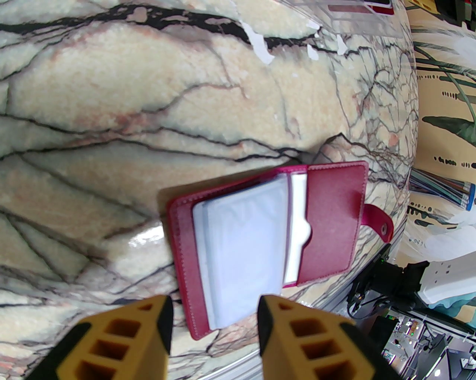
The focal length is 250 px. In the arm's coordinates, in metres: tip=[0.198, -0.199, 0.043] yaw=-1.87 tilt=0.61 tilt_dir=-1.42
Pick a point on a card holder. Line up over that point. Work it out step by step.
Card holder: at (327, 222)
Spot straight below the gripper: (163, 256)
Gap right in the image ≈ 0.123 m
Gap up in the image ≈ -0.003 m
Image right, in the arm's axes = (cos(yaw), sin(yaw)) = (cos(-1.87), sin(-1.87)) = (-0.295, -0.956)
Image up, in the arm's axes = (-sin(yaw), cos(yaw)) = (0.956, -0.295)
Move = gap right × image right + gap up × image up = 0.123 × (-0.295, -0.956) + (-0.003) × (0.956, -0.295) = (-0.039, -0.117) m
Goal = tip + move = (0.198, -0.199) + (-0.039, -0.117) = (0.159, -0.316) m
Distance to move = √((-0.039)² + (-0.117)²) = 0.123 m
Lined up already (within 0.02 m)? 0.123 ≥ 0.02, so no
